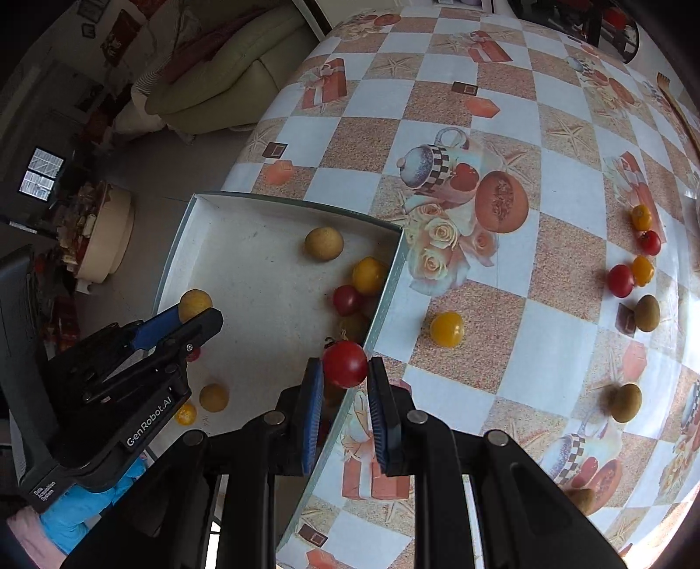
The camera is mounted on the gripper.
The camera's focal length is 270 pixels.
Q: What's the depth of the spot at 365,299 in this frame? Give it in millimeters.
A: The depth is 175 mm.
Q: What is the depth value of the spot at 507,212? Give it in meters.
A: About 0.159 m from the camera.
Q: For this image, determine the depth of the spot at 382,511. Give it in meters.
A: Roughly 0.156 m from the viewpoint.
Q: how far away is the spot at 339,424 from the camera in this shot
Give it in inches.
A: Somewhere near 6.3 in.
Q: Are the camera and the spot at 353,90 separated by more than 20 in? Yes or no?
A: No.
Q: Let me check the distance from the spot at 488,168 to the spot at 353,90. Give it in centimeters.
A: About 17.1 cm apart.
